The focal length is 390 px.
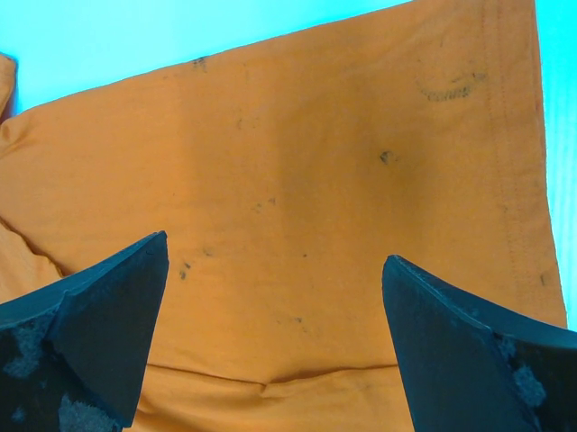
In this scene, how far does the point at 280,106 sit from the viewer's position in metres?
0.24

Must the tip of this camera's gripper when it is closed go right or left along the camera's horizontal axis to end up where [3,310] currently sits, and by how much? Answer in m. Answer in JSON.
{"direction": "left", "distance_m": 0.059}

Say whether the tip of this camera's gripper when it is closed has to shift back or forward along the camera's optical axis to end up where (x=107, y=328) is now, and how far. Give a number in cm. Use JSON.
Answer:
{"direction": "back", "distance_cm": 5.0}

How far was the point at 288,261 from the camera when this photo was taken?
0.851 ft

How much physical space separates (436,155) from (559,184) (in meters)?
0.06

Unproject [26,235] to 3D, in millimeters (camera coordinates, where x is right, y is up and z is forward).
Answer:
(-238, -18, 345)

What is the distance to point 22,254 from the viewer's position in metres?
0.35

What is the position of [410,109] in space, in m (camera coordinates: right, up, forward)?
(0.067, 0.059, 0.216)

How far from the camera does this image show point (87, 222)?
0.32m

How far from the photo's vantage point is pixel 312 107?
0.23 metres

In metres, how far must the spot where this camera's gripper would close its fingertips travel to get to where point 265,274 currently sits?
0.12

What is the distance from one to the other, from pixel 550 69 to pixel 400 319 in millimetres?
153

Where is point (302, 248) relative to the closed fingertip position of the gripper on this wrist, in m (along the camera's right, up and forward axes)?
(0.016, -0.004, 0.105)

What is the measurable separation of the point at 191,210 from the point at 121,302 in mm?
174

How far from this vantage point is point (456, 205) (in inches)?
8.55

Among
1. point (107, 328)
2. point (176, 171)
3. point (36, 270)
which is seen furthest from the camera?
point (36, 270)

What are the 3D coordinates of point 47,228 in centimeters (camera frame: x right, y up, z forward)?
(-21.1, -1.1, 33.3)

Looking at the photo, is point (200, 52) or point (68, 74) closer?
point (200, 52)

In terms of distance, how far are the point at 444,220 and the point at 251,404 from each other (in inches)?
7.61

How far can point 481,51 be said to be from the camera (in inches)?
7.83

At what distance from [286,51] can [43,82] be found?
207mm

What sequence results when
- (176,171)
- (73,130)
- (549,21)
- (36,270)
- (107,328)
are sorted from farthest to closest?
(36,270) > (73,130) > (176,171) > (549,21) > (107,328)

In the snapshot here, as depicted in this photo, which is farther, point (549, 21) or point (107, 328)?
point (549, 21)

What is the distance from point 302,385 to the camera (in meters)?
0.27

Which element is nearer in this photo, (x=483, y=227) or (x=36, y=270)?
(x=483, y=227)

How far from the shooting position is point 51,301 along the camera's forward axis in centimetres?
8.8
